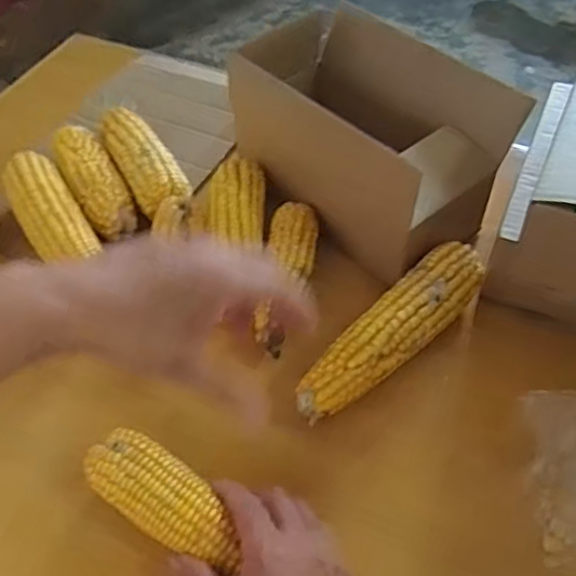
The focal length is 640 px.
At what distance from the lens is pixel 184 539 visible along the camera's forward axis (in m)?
0.377

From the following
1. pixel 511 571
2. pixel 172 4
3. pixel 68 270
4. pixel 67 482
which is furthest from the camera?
pixel 172 4

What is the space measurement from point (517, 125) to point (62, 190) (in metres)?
0.372

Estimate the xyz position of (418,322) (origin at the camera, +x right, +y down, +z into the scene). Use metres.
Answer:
(0.094, 0.025, 0.457)

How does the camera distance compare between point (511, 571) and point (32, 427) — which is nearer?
point (511, 571)

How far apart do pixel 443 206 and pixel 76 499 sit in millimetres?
335

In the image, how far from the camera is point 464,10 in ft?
6.815

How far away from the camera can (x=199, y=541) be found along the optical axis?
0.374m

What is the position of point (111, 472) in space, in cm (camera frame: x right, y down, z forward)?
(-11.0, 11.5, 39.6)

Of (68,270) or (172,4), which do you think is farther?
(172,4)

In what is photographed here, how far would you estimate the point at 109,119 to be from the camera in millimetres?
599

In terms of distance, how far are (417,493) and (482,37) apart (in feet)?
6.124

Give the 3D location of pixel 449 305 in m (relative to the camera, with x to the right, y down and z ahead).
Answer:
(0.118, 0.013, 0.469)

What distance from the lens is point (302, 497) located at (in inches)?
16.45

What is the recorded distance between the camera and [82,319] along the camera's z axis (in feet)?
0.974

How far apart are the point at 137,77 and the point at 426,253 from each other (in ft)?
1.319

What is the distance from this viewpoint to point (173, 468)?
39.9 cm

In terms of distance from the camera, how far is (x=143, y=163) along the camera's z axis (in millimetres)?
560

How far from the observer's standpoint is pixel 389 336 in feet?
1.471

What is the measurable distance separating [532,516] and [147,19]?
7.579 ft

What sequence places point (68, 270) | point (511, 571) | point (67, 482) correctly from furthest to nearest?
point (67, 482) → point (511, 571) → point (68, 270)

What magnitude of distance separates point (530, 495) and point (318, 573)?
0.513 feet

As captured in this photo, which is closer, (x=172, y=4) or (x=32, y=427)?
(x=32, y=427)
